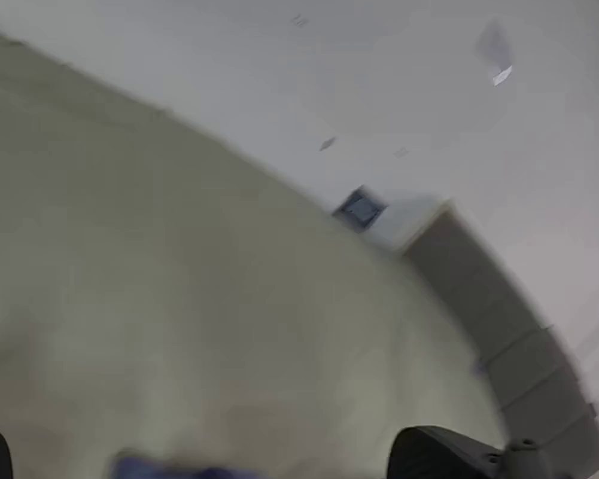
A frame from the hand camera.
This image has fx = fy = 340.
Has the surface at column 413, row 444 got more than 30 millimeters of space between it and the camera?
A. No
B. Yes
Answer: B. Yes
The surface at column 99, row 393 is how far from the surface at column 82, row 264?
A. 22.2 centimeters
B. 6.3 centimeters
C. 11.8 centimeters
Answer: C. 11.8 centimeters
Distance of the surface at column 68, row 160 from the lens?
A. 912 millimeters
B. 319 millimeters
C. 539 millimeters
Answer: B. 319 millimeters
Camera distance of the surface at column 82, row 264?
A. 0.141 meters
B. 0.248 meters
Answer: B. 0.248 meters
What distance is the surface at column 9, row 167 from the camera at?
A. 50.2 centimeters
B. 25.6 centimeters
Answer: B. 25.6 centimeters
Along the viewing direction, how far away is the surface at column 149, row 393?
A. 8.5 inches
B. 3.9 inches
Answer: A. 8.5 inches
